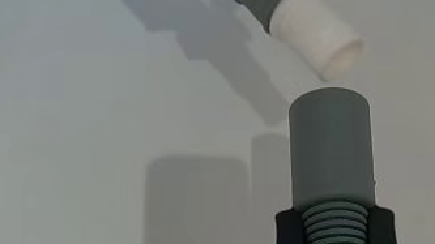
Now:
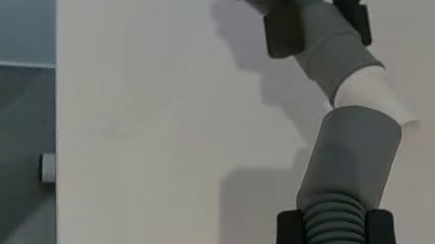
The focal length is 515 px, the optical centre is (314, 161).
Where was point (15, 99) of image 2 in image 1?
out of view
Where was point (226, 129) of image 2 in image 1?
[88, 88]
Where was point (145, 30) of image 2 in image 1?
out of view
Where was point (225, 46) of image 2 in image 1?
out of view
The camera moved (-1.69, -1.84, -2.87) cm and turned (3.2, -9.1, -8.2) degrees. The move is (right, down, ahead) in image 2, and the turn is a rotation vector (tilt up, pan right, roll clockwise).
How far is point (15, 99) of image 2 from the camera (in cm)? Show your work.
In image 1: out of view, so can't triangulate
Depth by eye: about 152.7 cm
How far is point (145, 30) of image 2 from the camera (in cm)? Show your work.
In image 1: out of view, so can't triangulate
Depth by eye: about 35.8 cm
